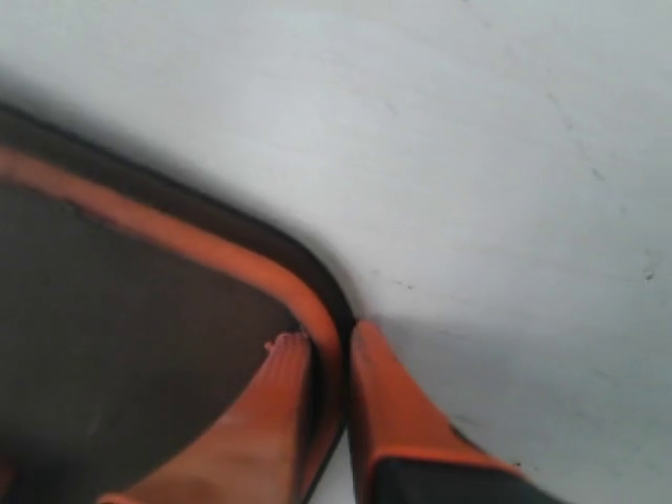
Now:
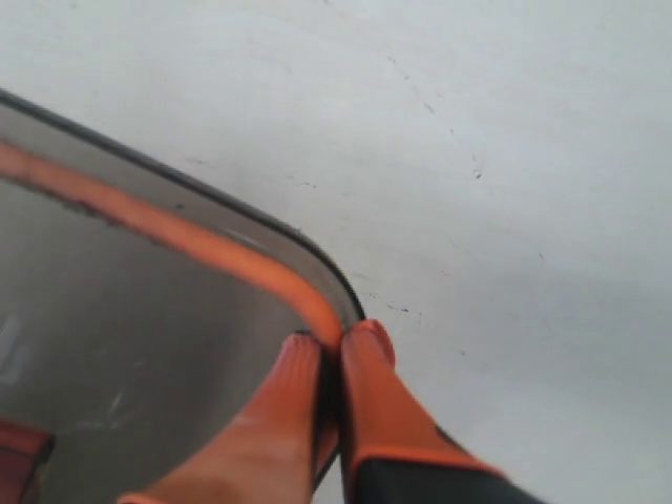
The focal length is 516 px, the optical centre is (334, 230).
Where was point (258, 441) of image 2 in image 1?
on the gripper
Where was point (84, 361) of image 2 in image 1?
out of view
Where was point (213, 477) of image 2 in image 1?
on the gripper
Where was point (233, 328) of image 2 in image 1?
hidden
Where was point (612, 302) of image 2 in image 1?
out of view
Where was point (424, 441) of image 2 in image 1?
on the gripper
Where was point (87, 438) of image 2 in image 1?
out of view
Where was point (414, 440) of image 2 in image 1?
on the gripper
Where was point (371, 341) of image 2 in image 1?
on the gripper
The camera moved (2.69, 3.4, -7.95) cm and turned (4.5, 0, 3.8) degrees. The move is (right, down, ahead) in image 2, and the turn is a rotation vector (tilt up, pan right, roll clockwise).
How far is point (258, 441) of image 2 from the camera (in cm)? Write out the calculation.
Same point in image 1: it moves with the camera, so can't triangulate
Estimated depth ≈ 7.3 cm
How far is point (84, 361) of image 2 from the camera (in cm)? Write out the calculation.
Same point in image 1: out of view, so can't triangulate
Estimated depth ≈ 19.0 cm
